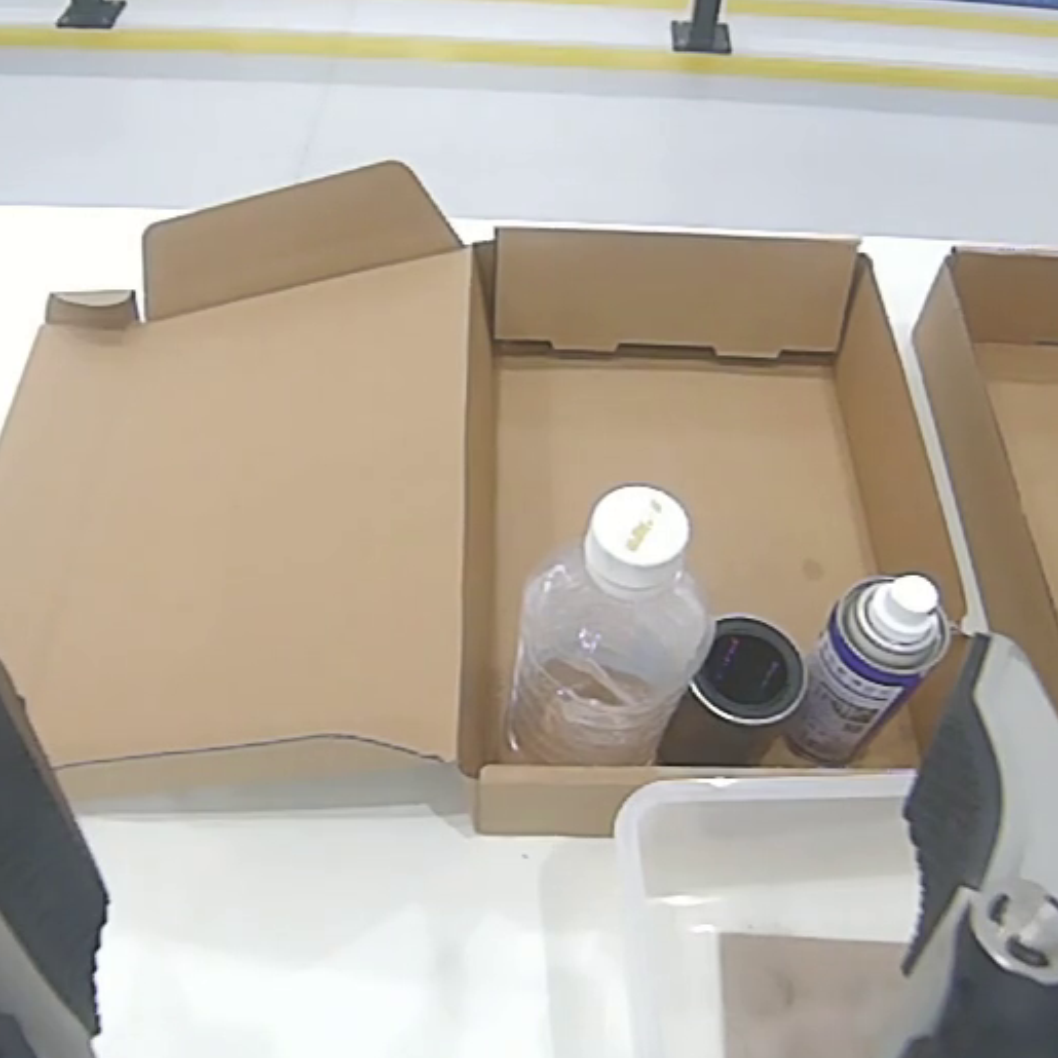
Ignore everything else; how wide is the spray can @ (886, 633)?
~40 millimetres
